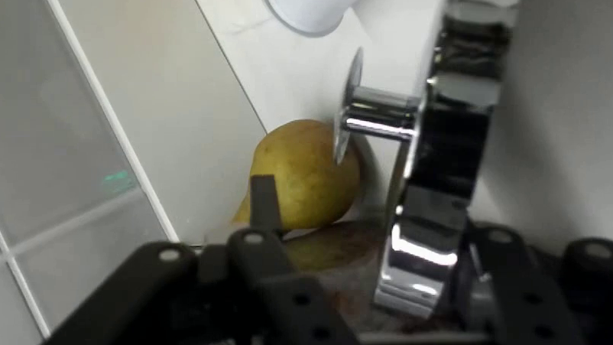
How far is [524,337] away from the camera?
91 millimetres

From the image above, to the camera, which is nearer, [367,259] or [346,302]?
[346,302]

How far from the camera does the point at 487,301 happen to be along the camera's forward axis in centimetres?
10.5

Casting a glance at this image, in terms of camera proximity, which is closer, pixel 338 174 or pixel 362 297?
pixel 362 297

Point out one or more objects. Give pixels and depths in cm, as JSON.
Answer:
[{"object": "pear", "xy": [309, 174], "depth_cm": 32.1}, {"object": "silver lid", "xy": [448, 122], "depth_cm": 13.1}]

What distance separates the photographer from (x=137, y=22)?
16.10 inches

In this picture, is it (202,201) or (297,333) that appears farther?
(202,201)

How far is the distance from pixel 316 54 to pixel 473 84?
8.34 inches

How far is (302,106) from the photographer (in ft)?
1.236

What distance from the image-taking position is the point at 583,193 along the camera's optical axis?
0.756ft

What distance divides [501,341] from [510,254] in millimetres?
34

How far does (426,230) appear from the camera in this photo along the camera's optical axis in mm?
138

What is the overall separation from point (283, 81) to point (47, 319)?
22.8cm

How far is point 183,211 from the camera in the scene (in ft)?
1.299

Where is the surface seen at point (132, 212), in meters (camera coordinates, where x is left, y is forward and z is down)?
(0.128, 0.404, 0.030)

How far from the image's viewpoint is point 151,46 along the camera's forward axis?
0.410m

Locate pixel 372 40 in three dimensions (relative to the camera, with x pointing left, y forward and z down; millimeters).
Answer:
(-33, 286, -67)

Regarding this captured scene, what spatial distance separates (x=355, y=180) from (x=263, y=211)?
205 millimetres
